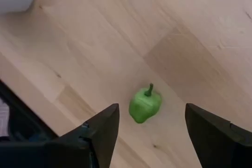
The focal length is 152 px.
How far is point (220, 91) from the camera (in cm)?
14.0
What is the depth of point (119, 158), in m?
0.217
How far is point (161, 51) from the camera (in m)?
0.148
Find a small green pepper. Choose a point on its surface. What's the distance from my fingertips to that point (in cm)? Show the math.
Where the fingertips would meet: pixel (155, 109), depth ≈ 10.9 cm
Small green pepper: pixel (145, 103), depth ≈ 14.3 cm
Ahead = object depth - fingertip depth = 14.3 - 10.9 = 3.4 cm
Right of the fingertips ≈ -0.6 cm
Down from the fingertips ≈ 0.0 cm
Total distance = sqrt(ahead^2 + right^2 + down^2) = sqrt(3.4^2 + (-0.6)^2 + 0.0^2) = 3.5 cm
